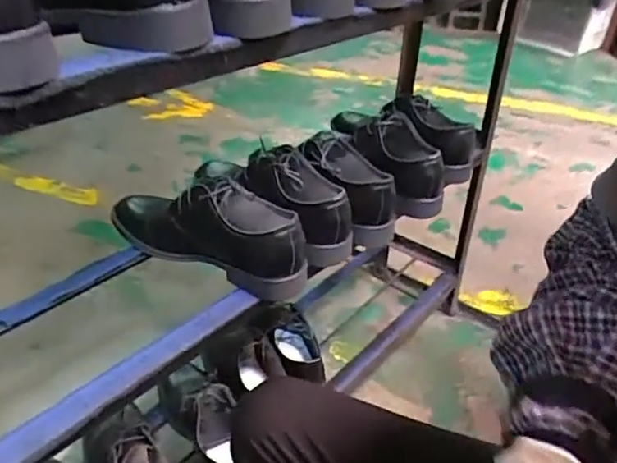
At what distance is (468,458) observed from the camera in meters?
0.502

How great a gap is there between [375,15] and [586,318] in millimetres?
426

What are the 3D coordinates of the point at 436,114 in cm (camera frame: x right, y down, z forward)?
(21.5, -19.6, 89.8)

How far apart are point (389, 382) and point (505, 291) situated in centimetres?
43.4

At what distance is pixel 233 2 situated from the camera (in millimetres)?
437

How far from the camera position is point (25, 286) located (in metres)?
1.588

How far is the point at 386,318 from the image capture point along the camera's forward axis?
1295mm

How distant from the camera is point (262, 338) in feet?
2.747

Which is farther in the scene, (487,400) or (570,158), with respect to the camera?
(570,158)

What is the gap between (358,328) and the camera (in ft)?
4.179

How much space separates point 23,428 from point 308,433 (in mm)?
255

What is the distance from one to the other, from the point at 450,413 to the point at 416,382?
8.7cm

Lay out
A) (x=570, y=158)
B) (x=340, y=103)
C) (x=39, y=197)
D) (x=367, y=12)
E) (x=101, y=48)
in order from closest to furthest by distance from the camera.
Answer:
(x=101, y=48), (x=367, y=12), (x=39, y=197), (x=570, y=158), (x=340, y=103)

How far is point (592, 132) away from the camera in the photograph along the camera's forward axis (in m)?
2.258

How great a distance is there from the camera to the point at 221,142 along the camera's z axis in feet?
7.358

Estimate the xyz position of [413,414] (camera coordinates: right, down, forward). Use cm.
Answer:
(20.1, 35.1, 103.0)

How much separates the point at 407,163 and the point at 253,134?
1.628 m

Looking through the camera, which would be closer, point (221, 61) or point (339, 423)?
point (221, 61)

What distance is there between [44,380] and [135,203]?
668mm

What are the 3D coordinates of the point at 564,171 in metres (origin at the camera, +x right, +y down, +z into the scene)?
(0.916, -0.213, 1.920)

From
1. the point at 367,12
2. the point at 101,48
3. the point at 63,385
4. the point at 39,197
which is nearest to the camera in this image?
the point at 101,48

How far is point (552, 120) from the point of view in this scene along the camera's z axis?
2.415 meters

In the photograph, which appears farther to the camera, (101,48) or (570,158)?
(570,158)
